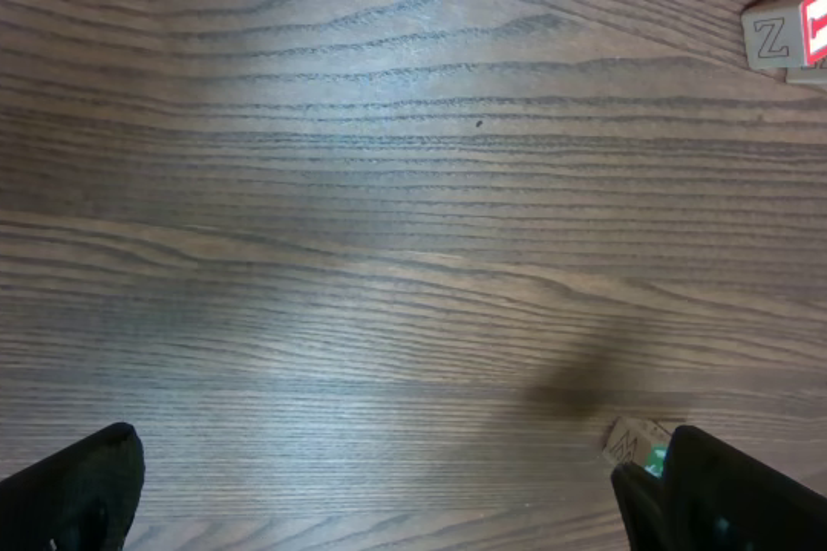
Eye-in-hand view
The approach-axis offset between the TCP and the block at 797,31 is 19cm.
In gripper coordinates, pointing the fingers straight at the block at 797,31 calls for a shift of 19cm to the right and 7cm up.
